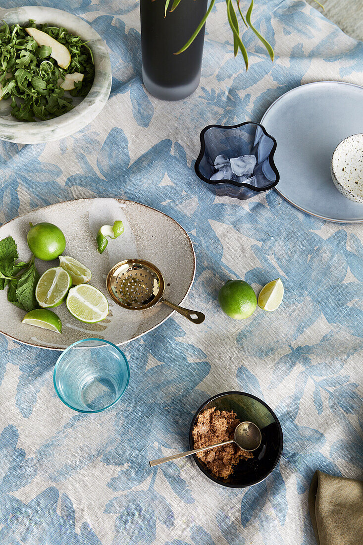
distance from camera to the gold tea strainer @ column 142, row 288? Estimated at 76.4 centimetres.
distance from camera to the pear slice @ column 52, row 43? Estimated at 84.0 centimetres.
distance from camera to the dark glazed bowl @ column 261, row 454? Estimated at 68.7 centimetres.
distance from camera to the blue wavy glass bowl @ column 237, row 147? Estimated at 84.0 centimetres.
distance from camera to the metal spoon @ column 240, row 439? Estimated at 68.7 centimetres.
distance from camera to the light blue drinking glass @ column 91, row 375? Estimated at 72.4 centimetres.
